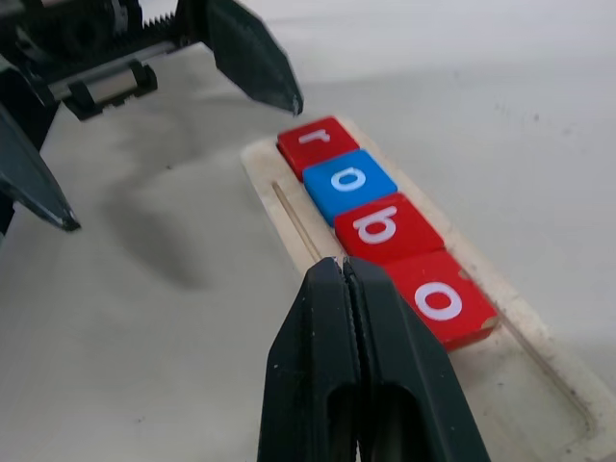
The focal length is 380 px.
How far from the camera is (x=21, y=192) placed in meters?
0.099

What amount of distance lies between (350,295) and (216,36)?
0.408 feet

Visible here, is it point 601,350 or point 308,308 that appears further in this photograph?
point 601,350

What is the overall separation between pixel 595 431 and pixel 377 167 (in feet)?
0.363

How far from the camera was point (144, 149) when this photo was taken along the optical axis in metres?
0.208

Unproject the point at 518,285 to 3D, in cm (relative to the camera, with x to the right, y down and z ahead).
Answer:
(7.3, 1.8, 12.8)

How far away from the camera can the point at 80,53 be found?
13.9 centimetres

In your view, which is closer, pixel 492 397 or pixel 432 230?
pixel 492 397

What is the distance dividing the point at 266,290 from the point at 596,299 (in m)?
0.110

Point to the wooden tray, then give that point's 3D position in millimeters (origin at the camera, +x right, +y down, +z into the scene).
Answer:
(540,386), at (67, 44, 106)

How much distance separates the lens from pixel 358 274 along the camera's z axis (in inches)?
3.24

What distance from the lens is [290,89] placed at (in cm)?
13.0

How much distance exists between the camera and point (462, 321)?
0.365 ft

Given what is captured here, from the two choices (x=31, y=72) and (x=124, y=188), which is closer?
(x=31, y=72)

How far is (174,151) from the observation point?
204 millimetres

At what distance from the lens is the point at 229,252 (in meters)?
0.155

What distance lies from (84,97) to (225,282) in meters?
0.090

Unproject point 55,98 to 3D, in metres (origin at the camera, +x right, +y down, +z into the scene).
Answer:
(-0.091, -0.049, 0.137)
